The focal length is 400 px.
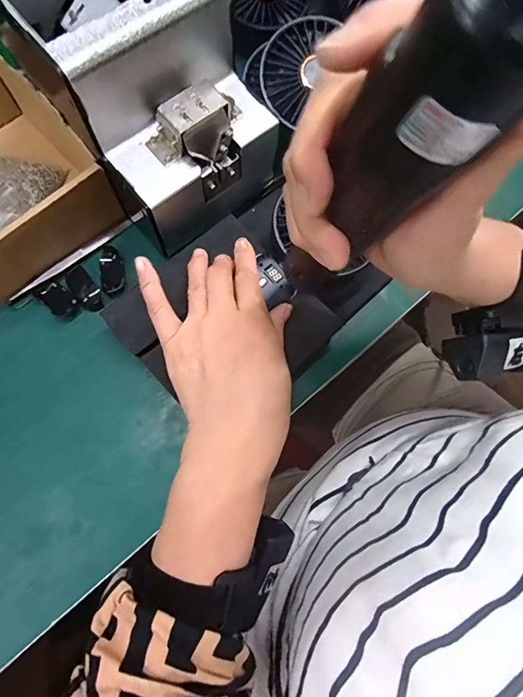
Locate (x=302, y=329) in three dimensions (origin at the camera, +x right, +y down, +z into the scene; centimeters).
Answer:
(3.3, -1.5, 32.2)

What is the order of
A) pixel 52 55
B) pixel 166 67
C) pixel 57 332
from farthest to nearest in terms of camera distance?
pixel 57 332
pixel 166 67
pixel 52 55

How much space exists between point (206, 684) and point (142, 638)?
0.130 ft

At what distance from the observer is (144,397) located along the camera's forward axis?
1.085 ft

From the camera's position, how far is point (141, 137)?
0.971 feet

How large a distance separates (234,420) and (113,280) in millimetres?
184

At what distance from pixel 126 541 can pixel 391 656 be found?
0.640 ft

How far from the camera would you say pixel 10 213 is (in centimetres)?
34.1

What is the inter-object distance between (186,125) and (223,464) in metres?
0.23

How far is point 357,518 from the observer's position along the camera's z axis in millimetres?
300

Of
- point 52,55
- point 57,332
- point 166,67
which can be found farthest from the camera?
point 57,332

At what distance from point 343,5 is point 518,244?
0.34 metres

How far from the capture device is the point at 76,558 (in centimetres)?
29.2

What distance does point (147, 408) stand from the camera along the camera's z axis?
0.33m

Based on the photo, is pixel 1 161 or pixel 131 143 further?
pixel 1 161

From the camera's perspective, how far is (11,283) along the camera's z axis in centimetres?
32.3

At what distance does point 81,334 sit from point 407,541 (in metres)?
0.29

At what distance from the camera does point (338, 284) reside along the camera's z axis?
325mm

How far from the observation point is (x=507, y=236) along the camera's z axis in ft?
0.79

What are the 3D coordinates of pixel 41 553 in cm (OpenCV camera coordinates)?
(-16.0, 14.9, 29.3)

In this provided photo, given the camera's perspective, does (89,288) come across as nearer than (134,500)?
No

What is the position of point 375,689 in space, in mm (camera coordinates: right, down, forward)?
(51, 151, 179)

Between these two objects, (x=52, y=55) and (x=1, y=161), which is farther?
(x=1, y=161)
